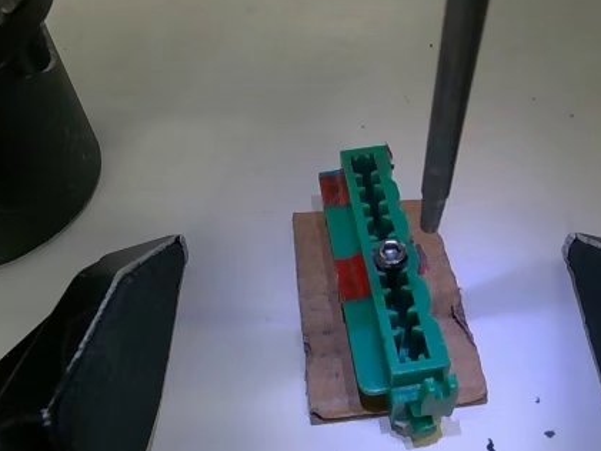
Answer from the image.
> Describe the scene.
A green plastic piece with a row of slots sits on a piece of brown cardboard on a pale surface, with red patches along its side and a metal screw in one slot. A dark rod comes down from above beside it. Black gripper fingers show at the left and right edges, and a dark cylindrical object stands at the upper left.
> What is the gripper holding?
Nothing can be seen held between the black fingers, which are wide apart.
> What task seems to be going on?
The robot seems to be working with a screw in a slotted green plastic part, perhaps picking it up or inserting it.
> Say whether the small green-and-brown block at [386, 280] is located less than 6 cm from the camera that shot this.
nope
